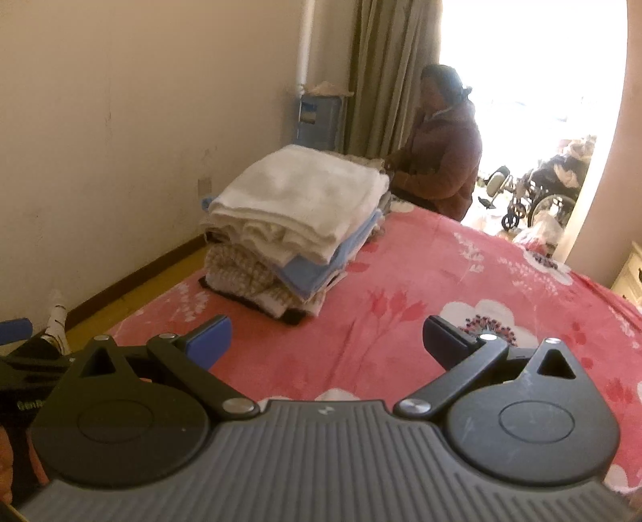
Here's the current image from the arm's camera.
- What's the camera's distance to point (449, 385), in centimetres?
- 6.7 centimeters
- Point (406, 358) or point (373, 215), which one's closer?
- Point (406, 358)
- Estimate the real-world distance between point (406, 358) and point (197, 200). In centimetres, please.
- 149.8 centimeters
- In the actual world, point (103, 127) is how far from point (150, 369), in centimetres?
- 142.9 centimeters
- What distance separates point (103, 127) from the camera, in centimetres?
- 91.1 centimeters
- Tell me how far into the scene point (150, 369) sits, measured from the camera. In centimetres, please.
- 7.9 centimeters
